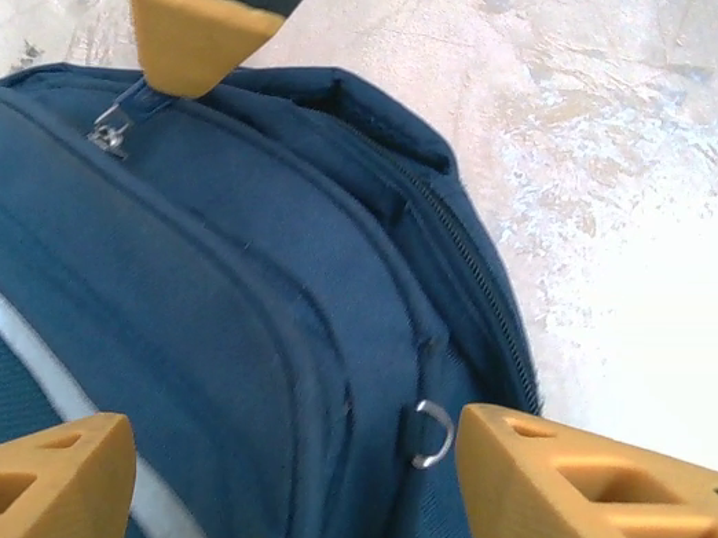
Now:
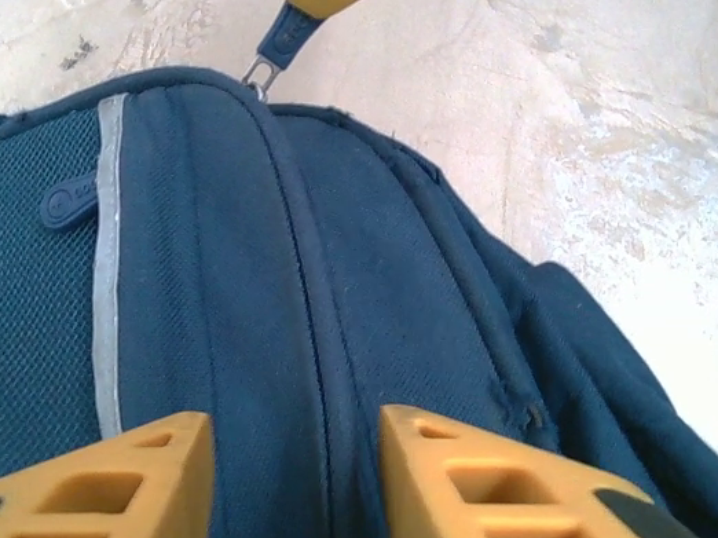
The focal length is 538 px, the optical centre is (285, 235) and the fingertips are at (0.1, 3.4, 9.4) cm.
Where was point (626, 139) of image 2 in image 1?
[578, 104]
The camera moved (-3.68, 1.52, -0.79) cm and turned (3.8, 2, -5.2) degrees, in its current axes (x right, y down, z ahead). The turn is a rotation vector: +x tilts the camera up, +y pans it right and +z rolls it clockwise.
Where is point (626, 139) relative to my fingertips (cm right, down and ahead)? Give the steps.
Same point in image 1: (578, 104)
Lens distortion: small
Corrected for the turn = (578, 104) rotated by (-3.8, -2, 5.2) degrees = (559, 169)
Shift in x = 559 − 626 = -67 px
Pixels from centre = 559 − 285 = 274 px
Depth = (focal length × move right − pixels from centre × move ahead) ÷ shift = (538 × (-3.68) − 274 × (-0.79)) ÷ (-67) = (-1979.84 − (-216.46)) ÷ (-67) = -1763.38 ÷ (-67) = 26.3 cm
Right of the camera ≈ 16.9 cm
Down from the camera ≈ -4.8 cm
From the fingertips = (right, down, depth) − fingertips = (16.9, -4.8, 26.3) − (0.1, 3.4, 9.4) = (16.8, -8.2, 16.9) cm
Would the fingertips close on that exact spot? no
